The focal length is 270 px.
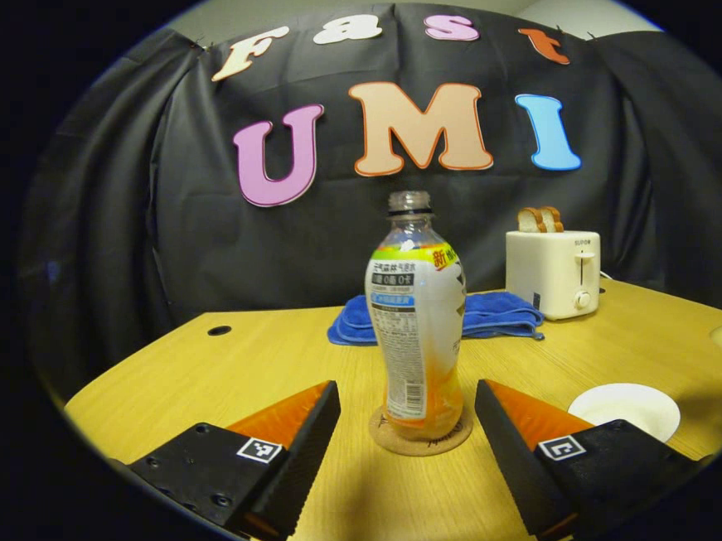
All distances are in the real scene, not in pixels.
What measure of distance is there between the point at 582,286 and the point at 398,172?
0.51 m

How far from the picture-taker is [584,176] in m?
0.54

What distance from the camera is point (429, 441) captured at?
159 mm

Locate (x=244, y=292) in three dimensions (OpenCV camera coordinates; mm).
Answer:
(-325, 69, 685)

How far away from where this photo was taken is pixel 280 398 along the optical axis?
0.845 ft

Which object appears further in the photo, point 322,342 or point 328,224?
point 328,224

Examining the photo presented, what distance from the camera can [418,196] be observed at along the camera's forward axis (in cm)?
14.9

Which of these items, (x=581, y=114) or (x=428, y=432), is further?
(x=581, y=114)

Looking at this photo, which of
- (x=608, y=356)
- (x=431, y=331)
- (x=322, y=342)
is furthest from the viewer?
(x=322, y=342)

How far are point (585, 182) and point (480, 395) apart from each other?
0.82 meters

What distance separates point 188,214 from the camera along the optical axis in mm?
607

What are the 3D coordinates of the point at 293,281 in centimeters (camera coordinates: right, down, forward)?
(-18.0, 3.2, 68.4)

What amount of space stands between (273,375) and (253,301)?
427 mm

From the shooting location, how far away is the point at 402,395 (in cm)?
15.7

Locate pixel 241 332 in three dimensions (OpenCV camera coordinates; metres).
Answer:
(-0.245, 0.139, 0.484)

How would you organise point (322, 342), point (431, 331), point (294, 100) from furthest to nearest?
point (294, 100) > point (322, 342) > point (431, 331)

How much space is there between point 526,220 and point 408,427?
1.529ft

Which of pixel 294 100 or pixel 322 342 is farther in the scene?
pixel 294 100

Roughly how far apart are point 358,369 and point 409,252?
234 mm

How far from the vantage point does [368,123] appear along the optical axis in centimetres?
60.0

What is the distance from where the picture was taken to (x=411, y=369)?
0.15m

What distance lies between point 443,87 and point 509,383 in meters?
0.83

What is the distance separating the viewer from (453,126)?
0.59m
